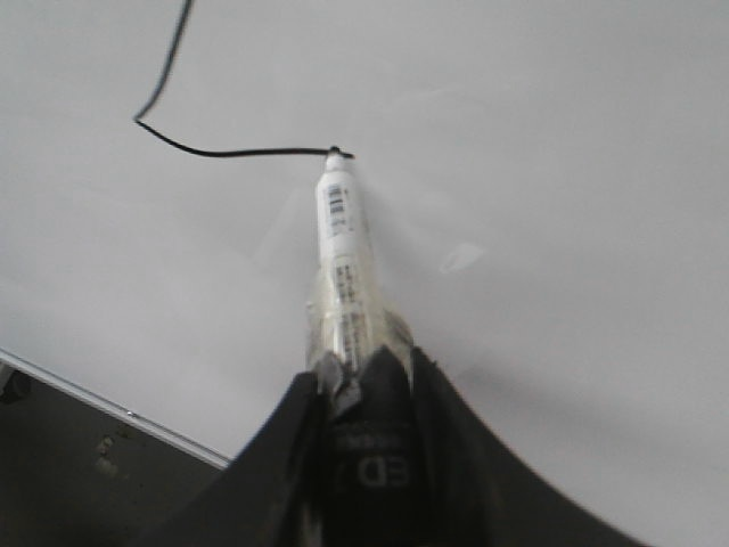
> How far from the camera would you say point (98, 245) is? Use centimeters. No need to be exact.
That's 31 cm.
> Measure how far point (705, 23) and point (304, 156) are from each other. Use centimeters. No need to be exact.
Roughly 14 cm.
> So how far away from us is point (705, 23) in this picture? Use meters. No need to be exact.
Looks like 0.14 m.
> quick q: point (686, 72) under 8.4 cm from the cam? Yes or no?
No
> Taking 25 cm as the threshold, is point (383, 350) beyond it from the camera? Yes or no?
No
